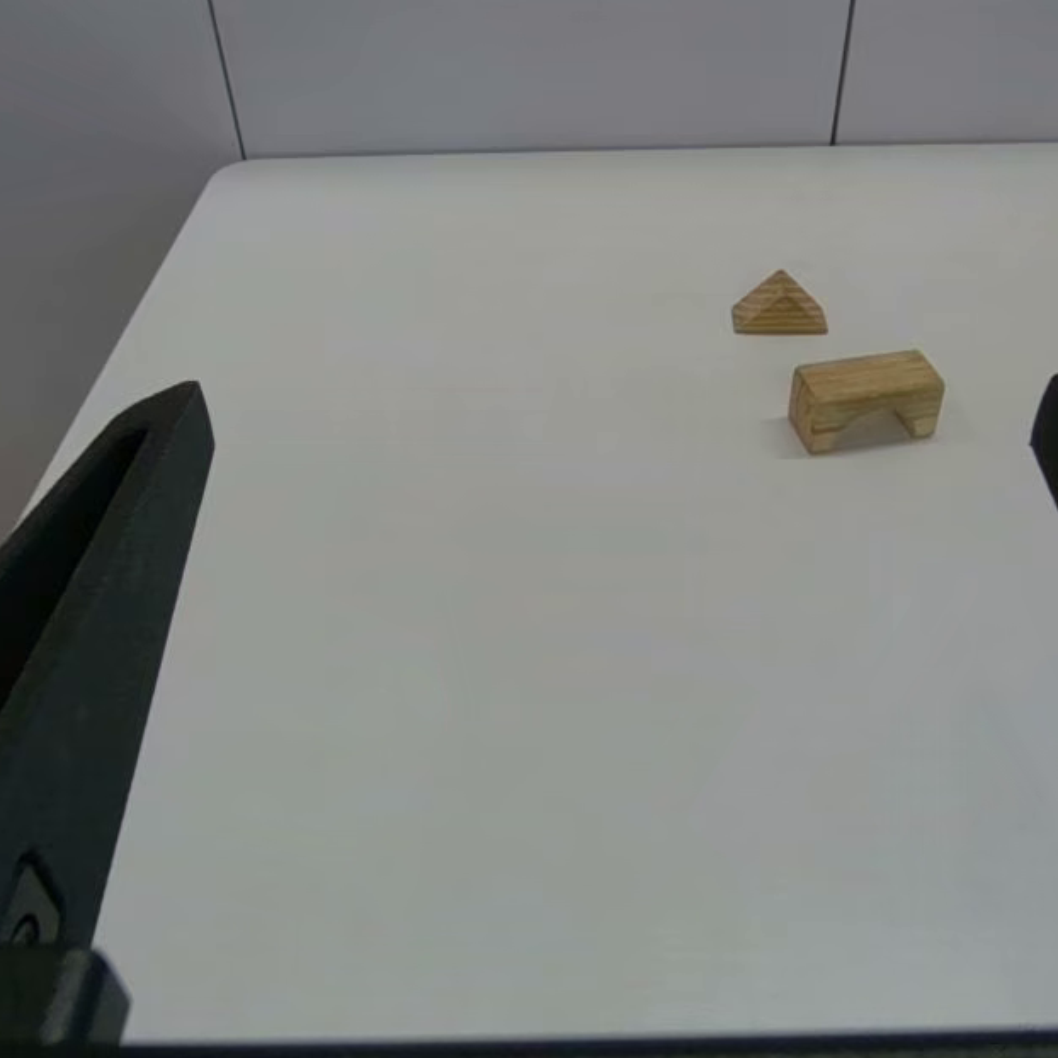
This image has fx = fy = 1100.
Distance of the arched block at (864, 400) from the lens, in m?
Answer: Roughly 0.47 m.
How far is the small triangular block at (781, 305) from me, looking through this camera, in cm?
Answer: 56 cm.
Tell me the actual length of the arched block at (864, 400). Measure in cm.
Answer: It's 7 cm long.
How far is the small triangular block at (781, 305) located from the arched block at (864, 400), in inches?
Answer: It comes to 4 in.
